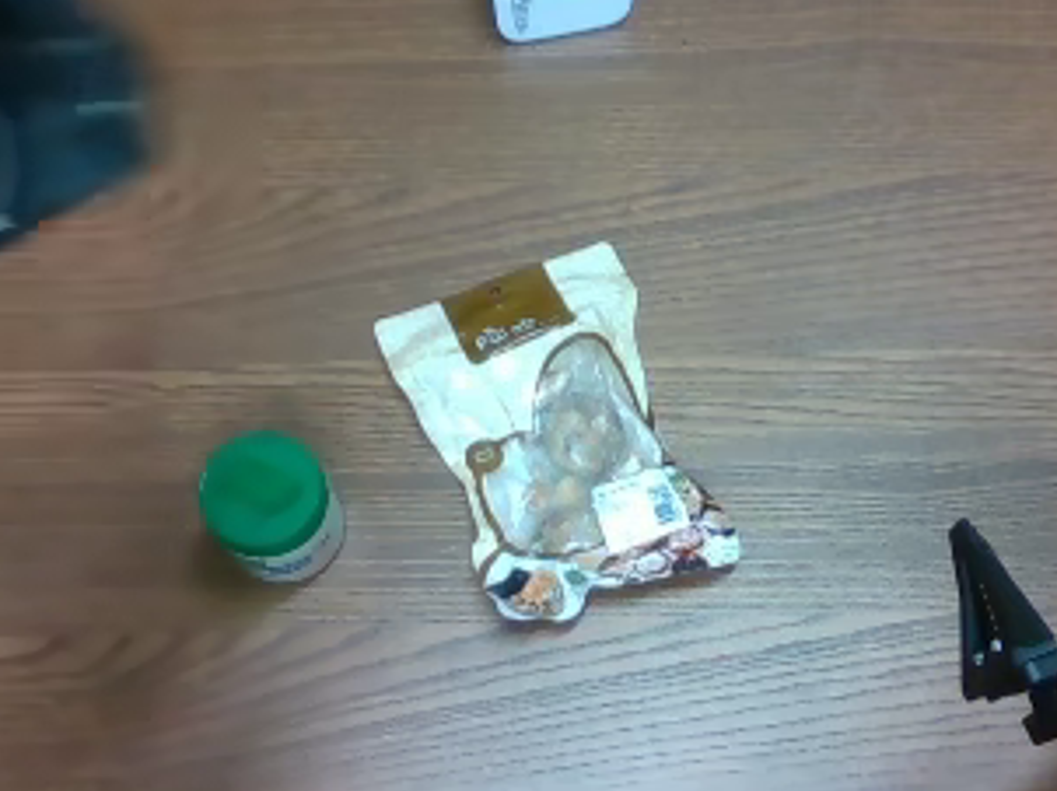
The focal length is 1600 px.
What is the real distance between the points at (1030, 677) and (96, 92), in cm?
44.5
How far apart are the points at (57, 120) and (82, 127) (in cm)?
0.7
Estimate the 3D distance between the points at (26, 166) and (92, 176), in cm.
1.9
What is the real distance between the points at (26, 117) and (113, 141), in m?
0.025
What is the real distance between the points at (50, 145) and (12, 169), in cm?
1.4
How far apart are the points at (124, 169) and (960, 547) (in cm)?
42.4
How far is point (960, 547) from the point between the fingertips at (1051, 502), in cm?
5.2
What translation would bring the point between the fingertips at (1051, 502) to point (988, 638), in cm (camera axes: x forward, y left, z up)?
-1.8, 3.4, -6.2
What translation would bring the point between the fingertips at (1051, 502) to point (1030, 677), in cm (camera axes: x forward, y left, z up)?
-6.9, 2.9, -7.0
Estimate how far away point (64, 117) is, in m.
0.462
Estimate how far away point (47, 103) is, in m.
0.461
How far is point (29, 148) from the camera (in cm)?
46.4
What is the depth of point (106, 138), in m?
0.467
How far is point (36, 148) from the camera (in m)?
0.464
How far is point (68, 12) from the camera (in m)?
0.480
